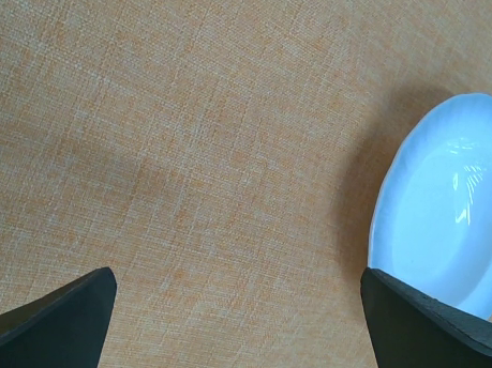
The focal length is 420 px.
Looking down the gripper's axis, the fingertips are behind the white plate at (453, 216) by 15.8 cm.
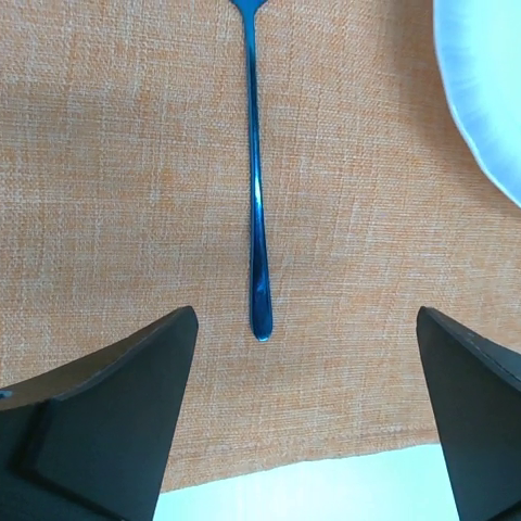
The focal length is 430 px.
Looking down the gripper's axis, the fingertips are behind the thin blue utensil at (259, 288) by 4.7 cm.
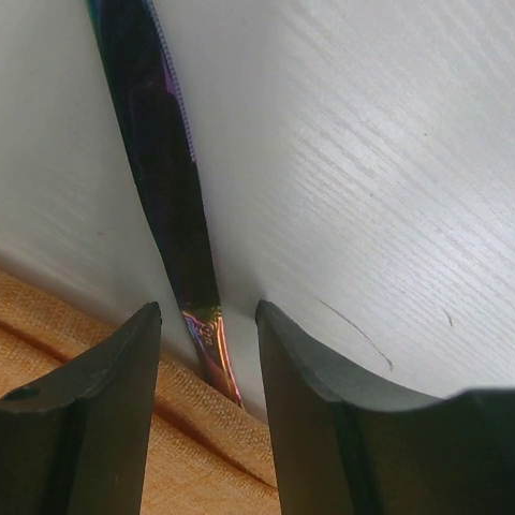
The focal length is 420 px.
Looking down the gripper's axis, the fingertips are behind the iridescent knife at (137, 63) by 3.6 cm.
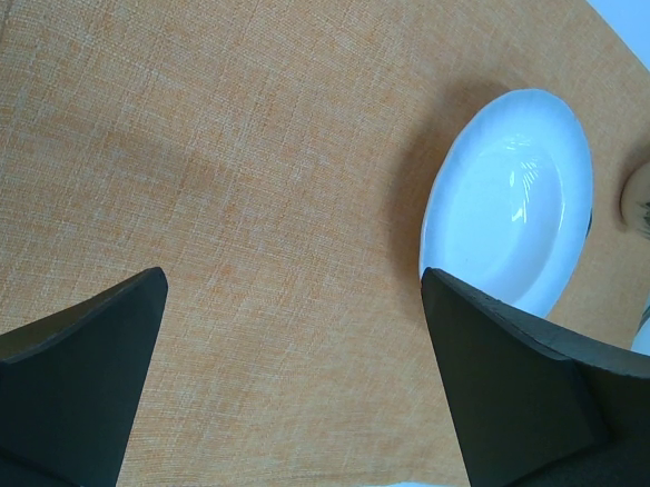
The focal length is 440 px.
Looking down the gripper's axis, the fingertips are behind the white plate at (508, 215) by 16.1 cm.
